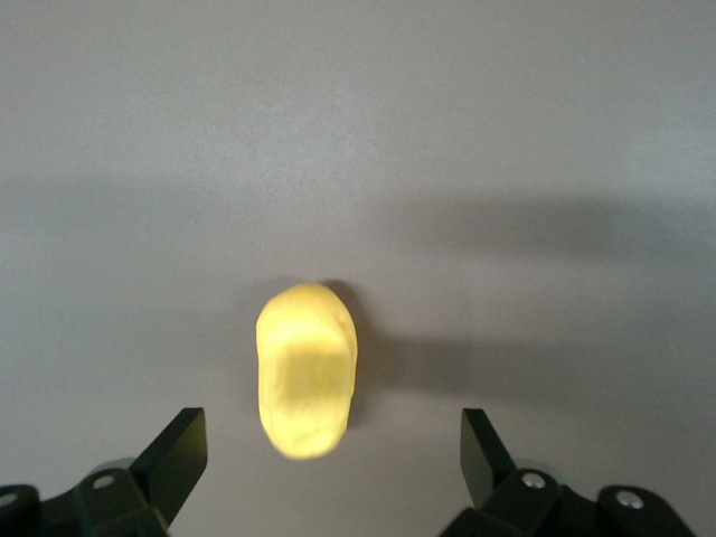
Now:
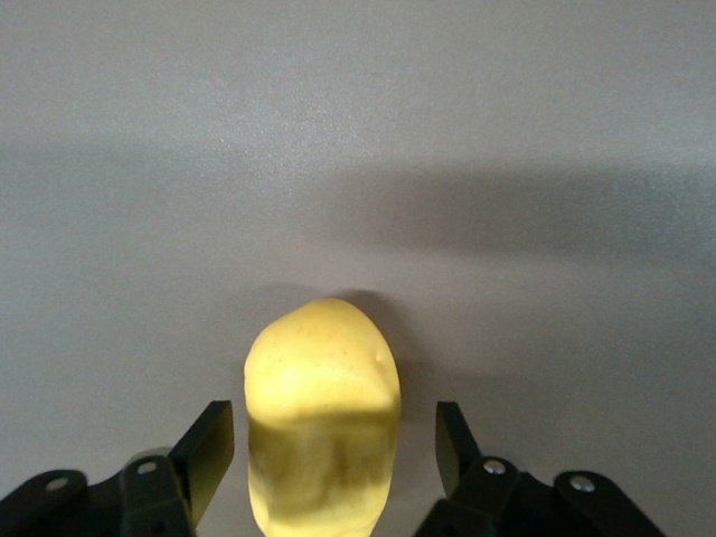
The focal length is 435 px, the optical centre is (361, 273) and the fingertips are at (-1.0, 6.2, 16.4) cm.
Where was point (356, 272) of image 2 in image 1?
[334, 268]
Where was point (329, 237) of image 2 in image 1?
[315, 245]
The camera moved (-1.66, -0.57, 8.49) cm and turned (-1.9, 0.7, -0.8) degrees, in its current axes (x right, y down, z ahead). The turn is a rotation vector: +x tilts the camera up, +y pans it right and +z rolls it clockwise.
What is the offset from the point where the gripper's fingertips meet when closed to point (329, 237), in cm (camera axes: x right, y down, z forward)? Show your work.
In image 1: (315, 245)
Lens distortion: small
Without the rotation = (315, 245) rotated by (1.9, -0.7, 0.8) degrees = (310, 230)
Disparity in x = 310 - 329 = -19 px
Pixels from centre = 310 - 361 = -51 px
Depth = (focal length · move right - pixels from centre · move ahead) / disparity = (435 · (-1.66) - (-51) · 8.49) / (-19) = (-722.1 - (-432.99)) / (-19) = -289.11 / (-19) = 15.2 cm
Right of the camera = (x - centre x) · depth / focal length = (329 - 361) · 15.2 / 435 = -1.1 cm
Down from the camera = (y - centre y) · depth / focal length = (237 - 273) · 15.2 / 435 = -1.3 cm
Offset = (right, down, depth) - fingertips = (-1.1, -1.3, 15.2) - (-1.0, 6.2, 16.4) = (-0.1, -7.5, -1.2) cm
Between the fingers? no
